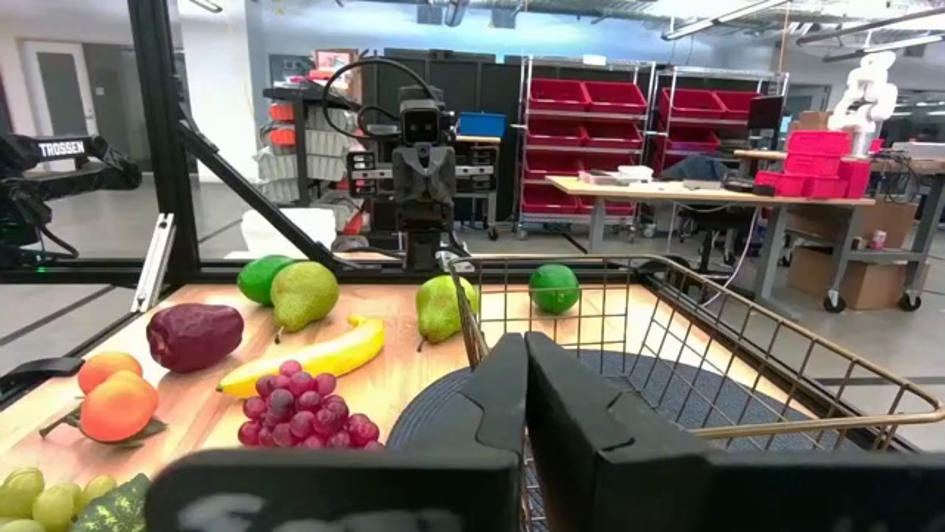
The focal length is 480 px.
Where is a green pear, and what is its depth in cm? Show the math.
Location: (303, 282)
Endpoints: (275, 306), (334, 276)
Apparent span = √((334 − 275)² + (306 − 276)²) = 66 px
Actual span ≈ 7.7 cm
Depth = focal length × actual span ÷ apparent span = 480 × 7.7 ÷ 66 = 56.0 cm
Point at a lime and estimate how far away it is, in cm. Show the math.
Location: (257, 274)
Endpoints: (249, 299), (273, 254)
Apparent span = √((273 − 249)² + (299 − 254)²) = 51 px
Actual span ≈ 6.6 cm
Depth = focal length × actual span ÷ apparent span = 480 × 6.6 ÷ 51 = 62.1 cm
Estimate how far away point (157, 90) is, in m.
0.637
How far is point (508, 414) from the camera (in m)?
0.067
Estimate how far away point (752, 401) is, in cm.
45.6
